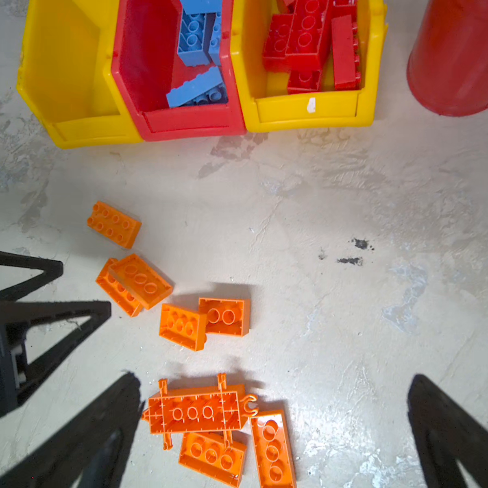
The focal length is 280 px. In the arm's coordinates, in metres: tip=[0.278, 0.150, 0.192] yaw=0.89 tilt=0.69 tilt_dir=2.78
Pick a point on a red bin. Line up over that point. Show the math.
Red bin: pixel (146, 54)
Where the gripper would land: (317, 330)
Offset right in the image: about -0.164 m
Offset up in the image: about 0.266 m
Image right, in the arm's axes = (cos(yaw), sin(yaw)) = (cos(0.89), sin(0.89)) = (0.629, 0.777)
Image up, in the arm's axes = (-sin(yaw), cos(yaw)) = (-0.777, 0.629)
Move = offset right * image right + offset up * image up = -0.164 * (0.629, 0.777) + 0.266 * (-0.777, 0.629) = (-0.310, 0.040) m
Goal = tip + move = (0.278, 0.150) + (-0.310, 0.040) = (-0.032, 0.190) m
Distance to move = sqrt((-0.310)^2 + 0.040^2) = 0.313 m
Lined up before the move (within 0.02 m)? 0.313 >= 0.02, so no
